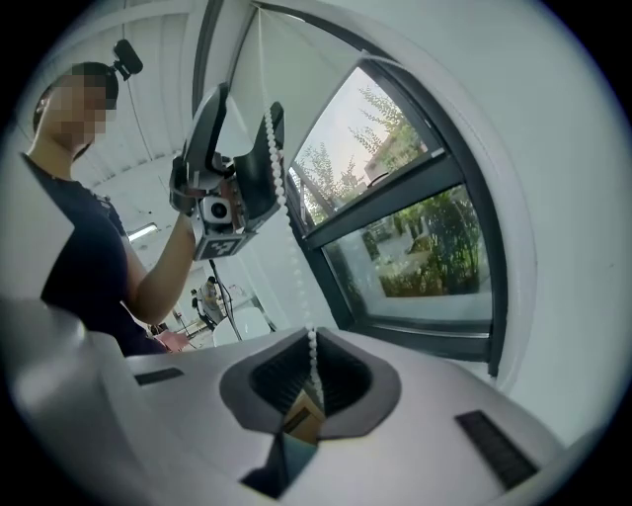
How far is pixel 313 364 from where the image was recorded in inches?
3.85

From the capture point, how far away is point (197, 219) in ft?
0.43

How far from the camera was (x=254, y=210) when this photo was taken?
157 millimetres

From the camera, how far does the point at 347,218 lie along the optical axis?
55.4cm

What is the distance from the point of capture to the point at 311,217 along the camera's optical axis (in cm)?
86.9

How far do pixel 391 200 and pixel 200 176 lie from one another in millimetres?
443

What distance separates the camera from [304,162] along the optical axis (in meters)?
0.82

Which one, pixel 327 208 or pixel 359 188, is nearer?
pixel 359 188

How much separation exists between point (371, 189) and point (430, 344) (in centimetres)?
65.7

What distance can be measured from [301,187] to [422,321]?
1.01 metres

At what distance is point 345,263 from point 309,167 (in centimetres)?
63.7

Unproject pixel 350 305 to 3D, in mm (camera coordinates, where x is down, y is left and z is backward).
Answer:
(328, -209, -918)

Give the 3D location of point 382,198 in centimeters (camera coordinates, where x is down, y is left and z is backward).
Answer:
(-17.2, -19.7, -41.3)

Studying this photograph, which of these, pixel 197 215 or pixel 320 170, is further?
pixel 320 170

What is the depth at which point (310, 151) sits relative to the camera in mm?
748

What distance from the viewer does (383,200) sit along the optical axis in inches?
16.25

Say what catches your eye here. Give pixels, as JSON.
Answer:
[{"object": "beads", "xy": [311, 347]}]

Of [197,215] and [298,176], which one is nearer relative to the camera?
[197,215]
